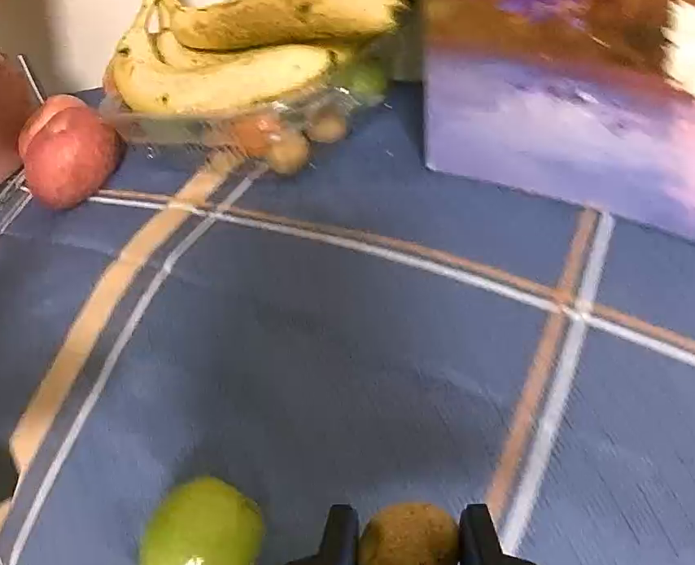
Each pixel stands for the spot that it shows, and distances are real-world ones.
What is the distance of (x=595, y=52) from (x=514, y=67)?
39 mm

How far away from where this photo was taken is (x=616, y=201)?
224mm

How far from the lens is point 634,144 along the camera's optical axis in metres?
0.203

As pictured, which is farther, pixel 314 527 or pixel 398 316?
pixel 398 316

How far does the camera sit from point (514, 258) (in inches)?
8.72

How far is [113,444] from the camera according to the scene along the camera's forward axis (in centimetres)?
20.6

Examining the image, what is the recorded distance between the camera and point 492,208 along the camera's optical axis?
0.804 ft

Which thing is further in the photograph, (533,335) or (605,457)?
(533,335)

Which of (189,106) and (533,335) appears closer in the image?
(533,335)

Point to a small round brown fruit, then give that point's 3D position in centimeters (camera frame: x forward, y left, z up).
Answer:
(408, 554), at (9.9, -1.3, -6.0)

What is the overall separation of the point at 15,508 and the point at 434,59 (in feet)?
1.011

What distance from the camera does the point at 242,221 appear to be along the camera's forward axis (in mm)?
277

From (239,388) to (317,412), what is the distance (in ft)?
0.125

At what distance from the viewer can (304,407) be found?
196 millimetres

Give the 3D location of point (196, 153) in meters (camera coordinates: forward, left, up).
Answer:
(0.340, 0.108, 0.095)

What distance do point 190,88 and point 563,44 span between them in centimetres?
20.4

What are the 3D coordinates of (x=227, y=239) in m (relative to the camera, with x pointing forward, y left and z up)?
(0.269, 0.066, 0.025)

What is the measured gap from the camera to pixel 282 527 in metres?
0.167

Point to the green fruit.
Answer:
[200,545]
